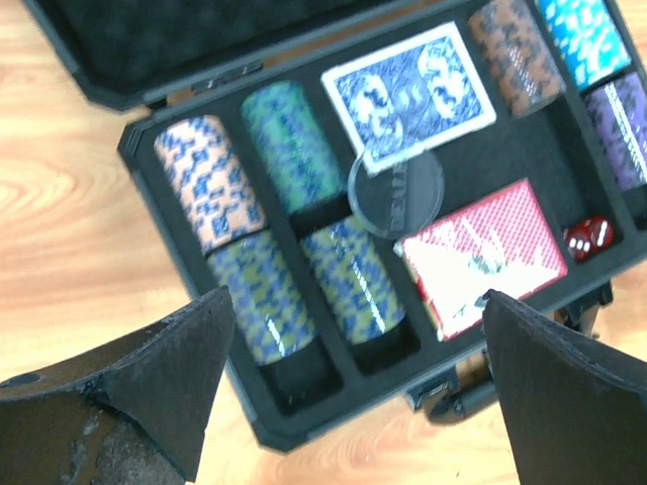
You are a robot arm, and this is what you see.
> Report the depth value at point (38, 326). (in inches)
Approx. 11.7 inches.
> Is point (149, 447) less than 1.9 inches away from where the picture was taken? Return a boolean.
False
> In this image, which is closer: point (617, 317) or point (467, 83)?
Point (467, 83).
> Tell me the distance from the viewpoint to point (386, 165). (in inches)
Approx. 9.9 inches.
> Work out how far point (467, 83) is from point (484, 119). (in inches)
Approx. 1.0 inches.
> Depth to point (484, 119), please. (in inches)
Approx. 10.3 inches.
> Find the depth of point (56, 430). (in inches)
Approx. 2.5 inches.
> How far is point (386, 165) away from point (38, 326) in inches?
Approx. 9.6 inches.
